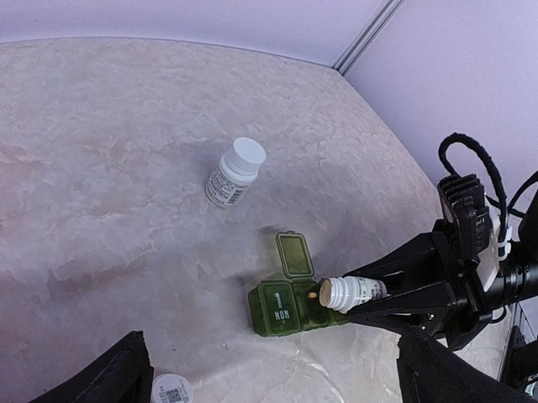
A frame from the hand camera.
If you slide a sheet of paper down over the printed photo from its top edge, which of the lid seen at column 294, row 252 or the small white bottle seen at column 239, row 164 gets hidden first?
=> the small white bottle
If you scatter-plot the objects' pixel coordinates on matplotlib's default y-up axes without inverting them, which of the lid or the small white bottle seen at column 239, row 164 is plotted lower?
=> the small white bottle
